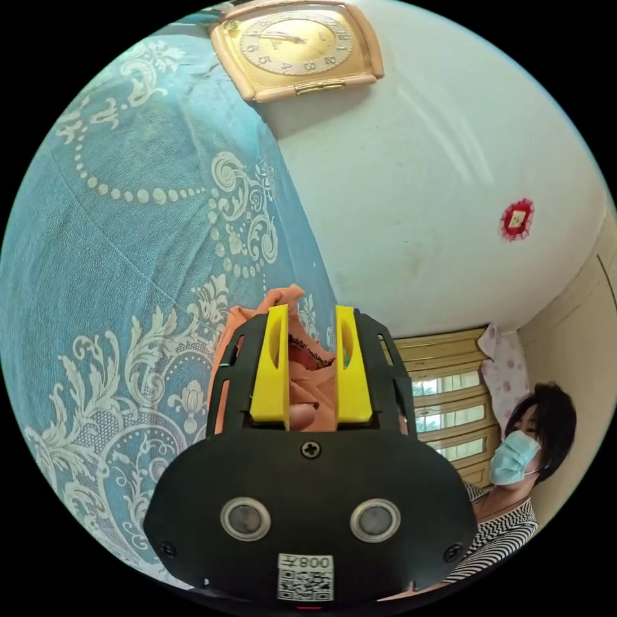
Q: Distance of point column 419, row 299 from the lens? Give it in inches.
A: 55 in.
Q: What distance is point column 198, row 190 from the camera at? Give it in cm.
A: 22 cm.
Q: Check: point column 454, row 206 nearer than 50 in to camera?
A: Yes.
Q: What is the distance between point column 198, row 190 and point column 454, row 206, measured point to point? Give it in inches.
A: 41 in.
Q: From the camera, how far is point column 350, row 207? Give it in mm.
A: 740 mm.
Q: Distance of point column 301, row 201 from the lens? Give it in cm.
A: 72 cm.
